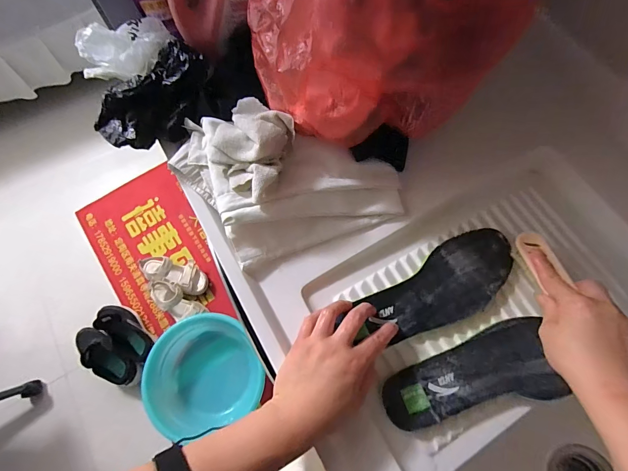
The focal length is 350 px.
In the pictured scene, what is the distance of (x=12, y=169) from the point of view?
1.711m

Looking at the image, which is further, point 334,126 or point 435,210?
point 435,210

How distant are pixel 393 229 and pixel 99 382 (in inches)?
49.57

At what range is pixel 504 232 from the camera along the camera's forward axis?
477 millimetres

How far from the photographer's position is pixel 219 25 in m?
0.447

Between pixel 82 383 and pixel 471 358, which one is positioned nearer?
pixel 471 358

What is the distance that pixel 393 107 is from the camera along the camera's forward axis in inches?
15.27

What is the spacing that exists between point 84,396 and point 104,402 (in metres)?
0.073

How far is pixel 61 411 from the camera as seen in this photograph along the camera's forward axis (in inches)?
46.53

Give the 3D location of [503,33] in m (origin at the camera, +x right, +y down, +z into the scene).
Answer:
(0.209, -0.223, 0.379)

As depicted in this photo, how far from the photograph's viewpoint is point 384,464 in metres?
0.373

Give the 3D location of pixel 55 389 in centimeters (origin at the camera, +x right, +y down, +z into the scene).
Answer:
(-87.6, 52.1, 117.9)

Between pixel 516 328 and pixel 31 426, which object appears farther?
pixel 31 426

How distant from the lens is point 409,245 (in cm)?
47.4

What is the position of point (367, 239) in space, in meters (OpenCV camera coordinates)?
(0.069, 0.004, 0.453)

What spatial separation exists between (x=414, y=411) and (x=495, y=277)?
19.3cm

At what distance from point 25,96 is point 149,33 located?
1567 millimetres

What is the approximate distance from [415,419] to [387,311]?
117 millimetres

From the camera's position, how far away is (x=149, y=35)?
1.479 ft

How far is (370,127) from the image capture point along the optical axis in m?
0.396

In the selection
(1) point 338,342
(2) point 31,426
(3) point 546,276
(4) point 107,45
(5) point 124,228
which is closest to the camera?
(1) point 338,342

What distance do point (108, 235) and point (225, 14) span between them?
1228mm

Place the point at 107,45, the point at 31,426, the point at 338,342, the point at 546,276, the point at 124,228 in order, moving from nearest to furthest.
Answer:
the point at 338,342 → the point at 546,276 → the point at 107,45 → the point at 31,426 → the point at 124,228
